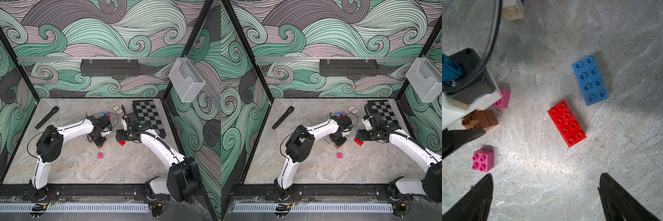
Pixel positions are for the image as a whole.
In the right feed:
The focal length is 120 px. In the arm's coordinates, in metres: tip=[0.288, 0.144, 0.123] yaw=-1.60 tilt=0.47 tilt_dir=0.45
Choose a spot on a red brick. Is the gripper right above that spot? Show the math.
Red brick: at (566, 123)
Going straight down, the gripper lands at: (561, 137)
Error right in the picture: about 0.009 m
Error up in the picture: about 0.026 m
Picture right, in the arm's axes = (cos(yaw), sin(yaw)) = (cos(-1.60), sin(-1.60)) = (-0.029, -1.000)
Picture up, in the arm's axes = (-sin(yaw), cos(yaw)) = (1.000, -0.029)
Move = error right * picture right + error up * picture up = 0.009 * (-0.029, -1.000) + 0.026 * (1.000, -0.029) = (0.026, -0.010) m
New position = tip + move = (0.288, 0.144) + (0.026, -0.010) = (0.314, 0.134) m
Distance to move = sqrt(0.026^2 + (-0.010)^2) = 0.028 m
Lined up (within 0.02 m)? 0.028 >= 0.02, so no
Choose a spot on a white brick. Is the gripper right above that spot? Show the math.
White brick: at (513, 10)
Going straight down, the gripper lands at: (561, 137)
Error right in the picture: about -0.076 m
Error up in the picture: about 0.191 m
Picture right, in the arm's axes = (cos(yaw), sin(yaw)) = (cos(-1.60), sin(-1.60)) = (-0.029, -1.000)
Picture up, in the arm's axes = (-sin(yaw), cos(yaw)) = (1.000, -0.029)
Move = error right * picture right + error up * picture up = -0.076 * (-0.029, -1.000) + 0.191 * (1.000, -0.029) = (0.193, 0.070) m
New position = tip + move = (0.288, 0.144) + (0.193, 0.070) = (0.481, 0.214) m
Distance to move = sqrt(0.193^2 + 0.070^2) = 0.205 m
Lined up (within 0.02 m)? 0.205 >= 0.02, so no
